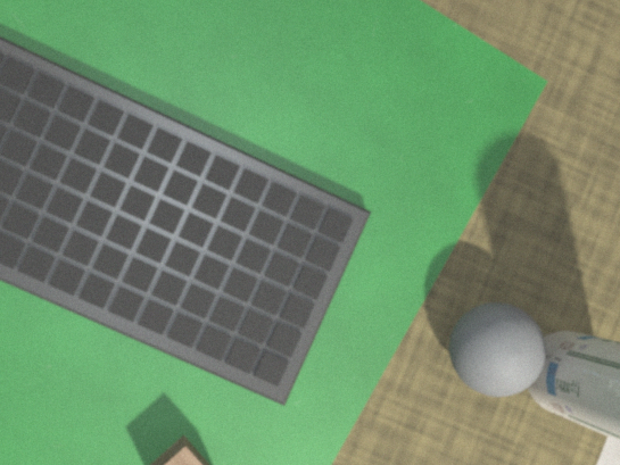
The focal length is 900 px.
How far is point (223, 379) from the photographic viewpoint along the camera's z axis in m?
0.54

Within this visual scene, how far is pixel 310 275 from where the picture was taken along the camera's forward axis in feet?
1.79

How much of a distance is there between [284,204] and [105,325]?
0.13 meters

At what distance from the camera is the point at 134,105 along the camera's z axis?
531mm

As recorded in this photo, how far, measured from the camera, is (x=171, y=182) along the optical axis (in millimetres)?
531

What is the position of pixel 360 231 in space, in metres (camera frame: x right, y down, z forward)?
(0.030, -0.001, 0.555)

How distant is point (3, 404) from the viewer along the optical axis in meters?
0.53

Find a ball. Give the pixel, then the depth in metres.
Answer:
(497, 349), 0.527 metres

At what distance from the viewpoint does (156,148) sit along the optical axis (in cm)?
53.0

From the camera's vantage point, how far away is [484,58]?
1.918ft

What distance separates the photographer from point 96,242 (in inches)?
20.60

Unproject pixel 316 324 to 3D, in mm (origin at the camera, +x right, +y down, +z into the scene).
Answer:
(4, 56, 550)

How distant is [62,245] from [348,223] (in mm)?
172

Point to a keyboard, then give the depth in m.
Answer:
[36,172], 0.520 m
